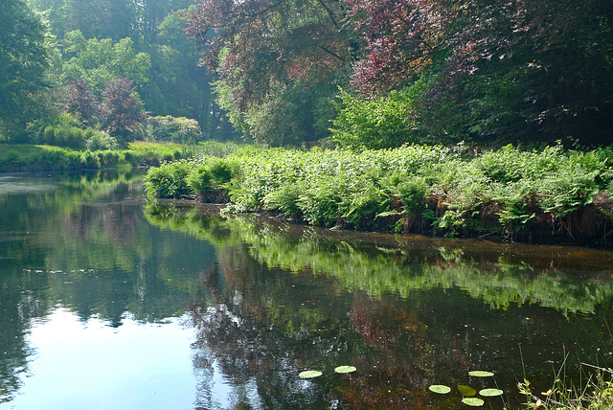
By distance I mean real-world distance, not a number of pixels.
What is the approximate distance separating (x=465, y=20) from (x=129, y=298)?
11809 mm

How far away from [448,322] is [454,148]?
25.6 ft

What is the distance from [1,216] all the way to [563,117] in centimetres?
1458

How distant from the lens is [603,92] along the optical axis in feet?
43.9

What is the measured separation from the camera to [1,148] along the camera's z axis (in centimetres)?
3669

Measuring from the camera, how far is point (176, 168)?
19.9 meters

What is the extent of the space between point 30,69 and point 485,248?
42176 millimetres

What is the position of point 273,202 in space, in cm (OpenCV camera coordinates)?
(-83, -6, 1422)

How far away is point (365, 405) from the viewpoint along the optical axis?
4082mm

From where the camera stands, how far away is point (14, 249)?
10312mm

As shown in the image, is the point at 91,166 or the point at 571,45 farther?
the point at 91,166

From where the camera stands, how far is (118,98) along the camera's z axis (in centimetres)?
4756

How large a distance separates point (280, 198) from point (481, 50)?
234 inches

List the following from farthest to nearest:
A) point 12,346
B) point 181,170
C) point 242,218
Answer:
point 181,170 > point 242,218 > point 12,346

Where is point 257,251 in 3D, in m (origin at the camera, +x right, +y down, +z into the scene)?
(-0.88, 0.83, 10.12)

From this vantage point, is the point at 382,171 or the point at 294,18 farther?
the point at 294,18

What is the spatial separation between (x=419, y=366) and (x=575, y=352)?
4.77ft

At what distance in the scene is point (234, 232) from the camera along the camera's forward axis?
1248 cm

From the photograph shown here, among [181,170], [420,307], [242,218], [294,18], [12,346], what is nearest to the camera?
[12,346]

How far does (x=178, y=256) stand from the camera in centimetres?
977

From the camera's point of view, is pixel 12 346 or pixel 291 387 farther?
pixel 12 346

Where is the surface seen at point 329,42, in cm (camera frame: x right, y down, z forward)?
(106, -734, 2572)

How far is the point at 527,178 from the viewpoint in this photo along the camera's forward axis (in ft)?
33.6
